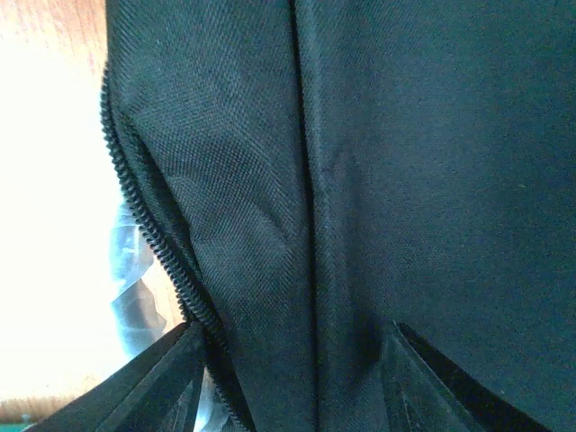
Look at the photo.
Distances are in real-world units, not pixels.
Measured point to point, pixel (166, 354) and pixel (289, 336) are 2.9 centimetres apart.
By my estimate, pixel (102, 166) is 13.5 centimetres from the camera.
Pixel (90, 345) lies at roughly 14.8 centimetres from the camera.
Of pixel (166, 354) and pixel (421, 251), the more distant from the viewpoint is pixel (421, 251).
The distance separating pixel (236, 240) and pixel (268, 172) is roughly 1.7 centimetres.
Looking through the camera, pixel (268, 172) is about 7.5 centimetres away.
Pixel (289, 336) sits 8.6 centimetres from the camera.
